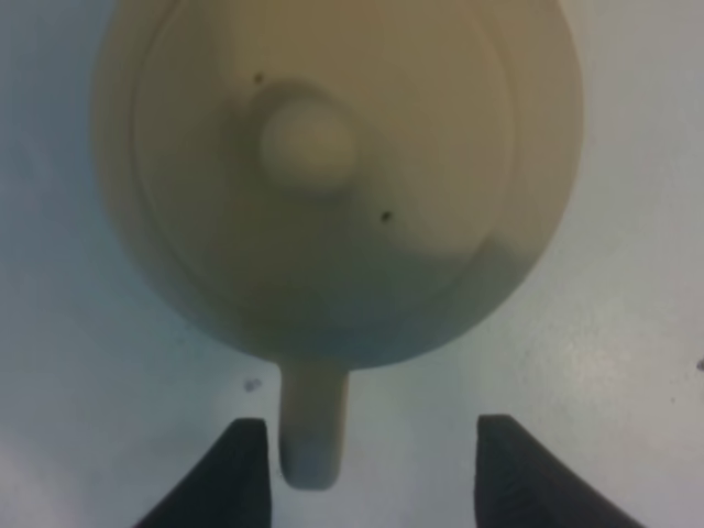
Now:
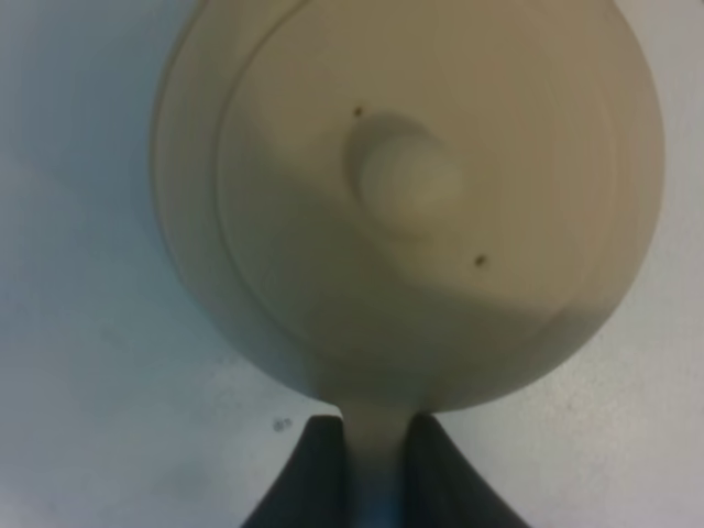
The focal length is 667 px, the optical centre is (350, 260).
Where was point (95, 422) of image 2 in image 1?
[76, 390]
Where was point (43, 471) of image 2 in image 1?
[32, 438]
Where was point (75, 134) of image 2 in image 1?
[33, 116]
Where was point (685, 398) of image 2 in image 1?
[645, 342]
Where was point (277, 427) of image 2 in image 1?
[248, 388]
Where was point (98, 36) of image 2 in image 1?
[47, 19]
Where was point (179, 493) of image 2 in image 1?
[161, 453]
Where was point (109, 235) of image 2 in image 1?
[74, 212]
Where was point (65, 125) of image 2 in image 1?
[23, 108]
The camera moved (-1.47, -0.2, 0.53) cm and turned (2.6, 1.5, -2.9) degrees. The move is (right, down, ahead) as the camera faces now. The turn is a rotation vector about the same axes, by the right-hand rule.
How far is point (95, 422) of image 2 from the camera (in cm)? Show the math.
Match in image 1: (76, 390)
Lens distortion: small
With the camera's turn undone = (76, 390) rotated by (-2.6, -1.5, 2.9) degrees = (45, 409)
Disparity in x = 45 - 95 = -50 px
Pixels from centre = 45 - 350 = -305 px
Depth = (focal length × move right - pixels from centre × move ahead) / disparity = (667 × (-1.47) - (-305) × 0.53) / (-50) = (-980.49 - (-161.65)) / (-50) = -818.84 / (-50) = 16.4 cm
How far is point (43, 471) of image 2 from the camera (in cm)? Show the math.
Match in image 1: (32, 438)
Lens distortion: small
With the camera's turn undone = (32, 438) rotated by (-2.6, -1.5, 2.9) degrees = (-4, 456)
Disparity in x = -4 - 43 = -47 px
Pixels from centre = -4 - 350 = -354 px
Depth = (focal length × move right - pixels from centre × move ahead) / disparity = (667 × (-1.47) - (-354) × 0.53) / (-47) = (-980.49 - (-187.62)) / (-47) = -792.87 / (-47) = 16.9 cm
